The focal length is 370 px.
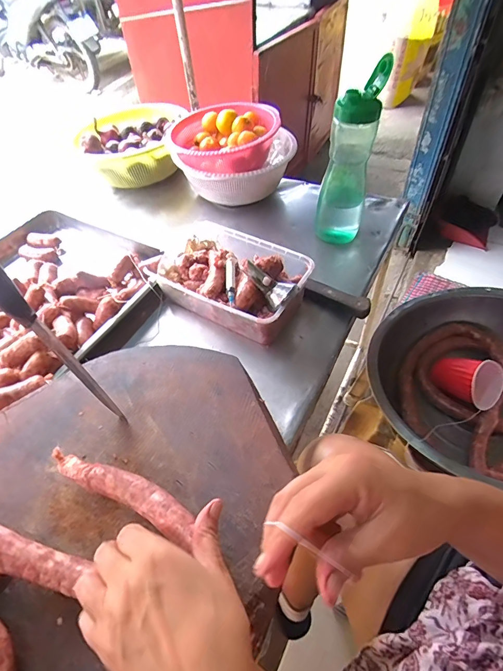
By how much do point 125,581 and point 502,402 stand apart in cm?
78.5

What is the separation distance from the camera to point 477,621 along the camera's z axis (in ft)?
1.16

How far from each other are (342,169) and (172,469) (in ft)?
1.95

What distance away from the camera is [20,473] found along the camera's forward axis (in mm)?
400

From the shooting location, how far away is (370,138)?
1.981ft

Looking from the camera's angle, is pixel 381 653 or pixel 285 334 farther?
pixel 285 334

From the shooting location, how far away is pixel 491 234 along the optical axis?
5.693ft

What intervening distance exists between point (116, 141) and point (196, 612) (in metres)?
0.96

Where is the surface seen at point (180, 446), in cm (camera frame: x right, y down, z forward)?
(-7.8, 12.1, 40.6)

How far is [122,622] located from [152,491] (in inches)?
4.92

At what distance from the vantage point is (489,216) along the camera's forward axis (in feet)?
5.98

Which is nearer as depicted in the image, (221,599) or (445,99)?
(221,599)

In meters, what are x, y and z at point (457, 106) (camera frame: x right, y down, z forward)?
(0.721, -0.801, 1.299)

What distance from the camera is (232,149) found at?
730 millimetres

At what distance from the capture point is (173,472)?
38.8 centimetres

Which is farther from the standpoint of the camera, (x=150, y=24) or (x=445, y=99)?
(x=150, y=24)

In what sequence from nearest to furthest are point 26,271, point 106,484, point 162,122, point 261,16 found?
point 106,484 < point 26,271 < point 162,122 < point 261,16

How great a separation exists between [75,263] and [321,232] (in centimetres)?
51.9

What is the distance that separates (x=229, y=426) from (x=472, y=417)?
0.56 m

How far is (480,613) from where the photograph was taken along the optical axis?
36.0 cm

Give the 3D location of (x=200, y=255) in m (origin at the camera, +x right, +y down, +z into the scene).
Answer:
(-0.087, -0.137, 0.633)

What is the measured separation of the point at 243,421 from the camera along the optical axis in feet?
1.38

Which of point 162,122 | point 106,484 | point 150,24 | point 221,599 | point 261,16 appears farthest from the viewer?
point 261,16
